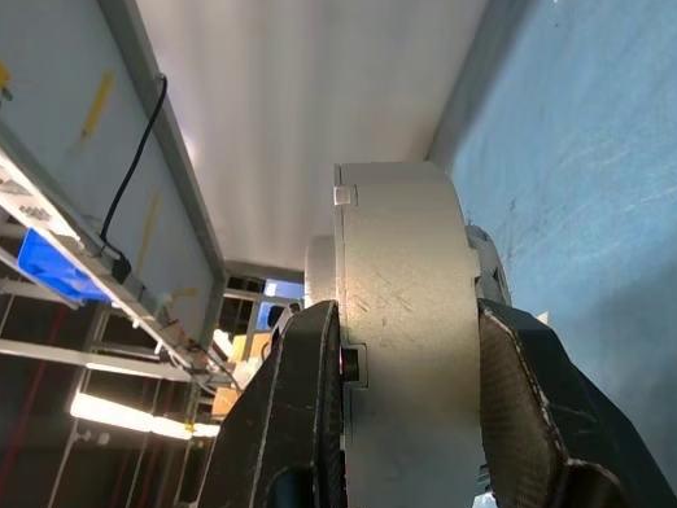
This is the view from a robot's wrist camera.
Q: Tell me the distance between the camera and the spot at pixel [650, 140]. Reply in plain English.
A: The distance between the lens and the spot at pixel [650, 140] is 20.1 centimetres.
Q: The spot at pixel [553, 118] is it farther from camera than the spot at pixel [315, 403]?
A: Yes.
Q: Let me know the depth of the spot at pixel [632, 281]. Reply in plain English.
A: The range from the camera to the spot at pixel [632, 281] is 19.6 centimetres.
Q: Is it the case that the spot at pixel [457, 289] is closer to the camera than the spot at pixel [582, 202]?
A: Yes.
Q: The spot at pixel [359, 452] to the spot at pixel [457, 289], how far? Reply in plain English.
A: The spot at pixel [359, 452] and the spot at pixel [457, 289] sit about 3.4 centimetres from each other.
